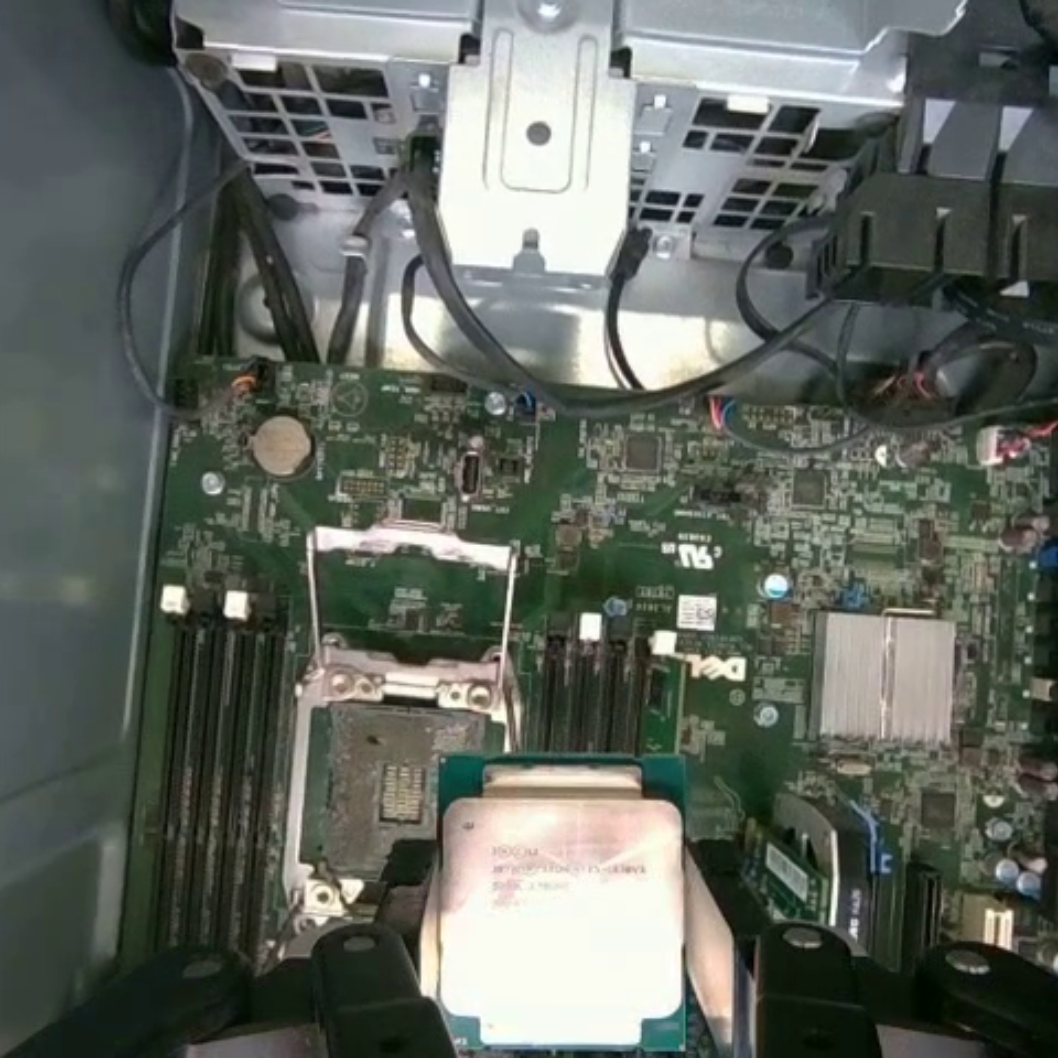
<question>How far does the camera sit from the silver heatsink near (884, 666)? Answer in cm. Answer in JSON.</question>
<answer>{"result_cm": 28.9}</answer>
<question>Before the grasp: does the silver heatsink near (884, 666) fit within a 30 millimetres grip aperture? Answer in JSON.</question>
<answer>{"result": false}</answer>
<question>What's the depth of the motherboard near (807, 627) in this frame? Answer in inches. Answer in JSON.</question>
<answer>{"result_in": 11.8}</answer>
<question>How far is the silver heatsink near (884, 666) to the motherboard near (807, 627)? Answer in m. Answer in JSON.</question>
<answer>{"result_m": 0.027}</answer>
